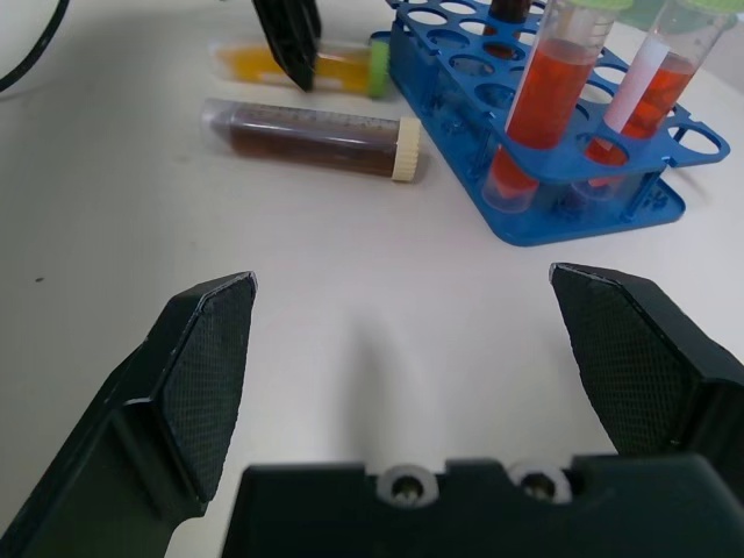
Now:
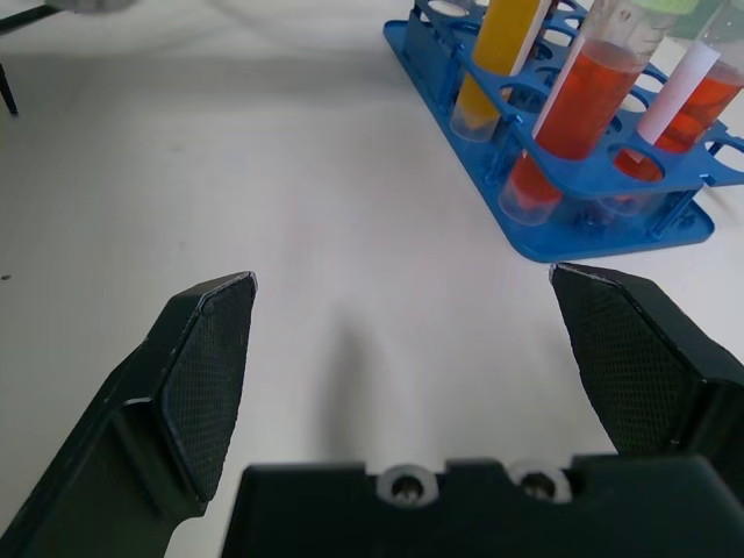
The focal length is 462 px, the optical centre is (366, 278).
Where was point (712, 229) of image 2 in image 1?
[683, 209]
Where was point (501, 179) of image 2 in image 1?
[483, 173]
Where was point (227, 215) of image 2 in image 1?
[230, 217]
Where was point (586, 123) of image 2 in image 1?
[552, 115]
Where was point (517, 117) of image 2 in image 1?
[491, 114]
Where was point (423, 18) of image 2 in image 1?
[405, 28]
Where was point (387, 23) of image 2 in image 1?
[373, 35]
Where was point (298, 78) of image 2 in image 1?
[290, 90]
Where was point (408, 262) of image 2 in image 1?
[397, 250]
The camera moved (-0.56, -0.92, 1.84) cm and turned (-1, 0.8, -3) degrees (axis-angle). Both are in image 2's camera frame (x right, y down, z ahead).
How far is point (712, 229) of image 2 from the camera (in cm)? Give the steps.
Same point in image 1: (683, 209)
Lens distortion: small
Corrected for the turn = (683, 209) rotated by (1, -0.8, 3) degrees = (678, 218)
Parallax in x = 678 − 712 = -34 px
Pixels from centre = 678 − 366 = 312 px
Depth = (focal length × move right − pixels from centre × move ahead) ÷ parallax = (462 × (-0.56) − 312 × 1.84) ÷ (-34) = (-258.72 − 574.08) ÷ (-34) = -832.8 ÷ (-34) = 24.5 cm
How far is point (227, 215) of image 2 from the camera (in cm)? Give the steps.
Same point in image 1: (230, 217)
Lens distortion: small
Corrected for the turn = (230, 217) rotated by (1, -0.8, 3) degrees = (226, 201)
Parallax in y = 201 − 215 = -14 px
Pixels from centre = 201 − 278 = -77 px
Depth = (focal length × move down − pixels from centre × move ahead) ÷ parallax = (462 × (-0.92) − (-77) × 1.84) ÷ (-14) = (-425.04 − (-141.68)) ÷ (-14) = -283.36 ÷ (-14) = 20.2 cm
